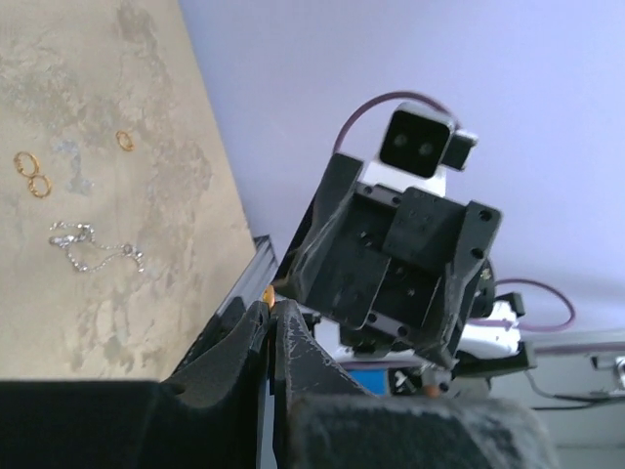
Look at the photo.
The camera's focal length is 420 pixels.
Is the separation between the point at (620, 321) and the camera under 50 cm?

no

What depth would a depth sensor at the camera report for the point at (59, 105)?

roughly 39.8 cm

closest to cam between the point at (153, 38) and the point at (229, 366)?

the point at (229, 366)

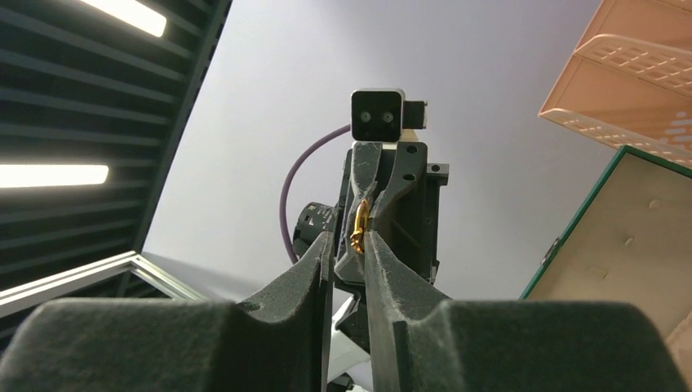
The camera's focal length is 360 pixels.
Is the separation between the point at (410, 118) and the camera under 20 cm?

no

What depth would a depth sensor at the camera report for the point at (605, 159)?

roughly 61.2 cm

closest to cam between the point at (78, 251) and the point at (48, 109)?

the point at (48, 109)

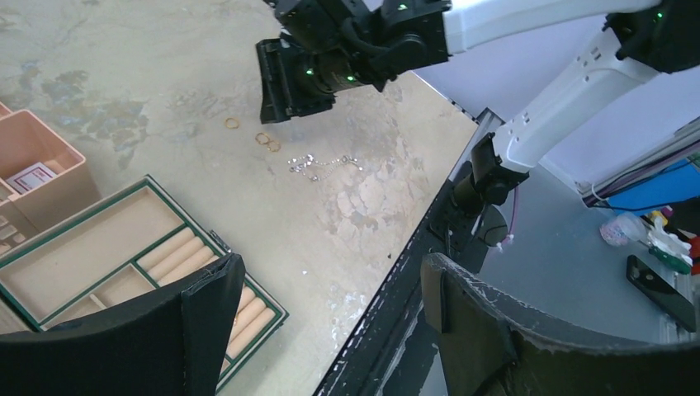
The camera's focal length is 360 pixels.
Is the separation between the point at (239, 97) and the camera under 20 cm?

no

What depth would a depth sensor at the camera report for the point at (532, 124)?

roughly 45.5 cm

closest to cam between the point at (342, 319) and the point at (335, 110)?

the point at (342, 319)

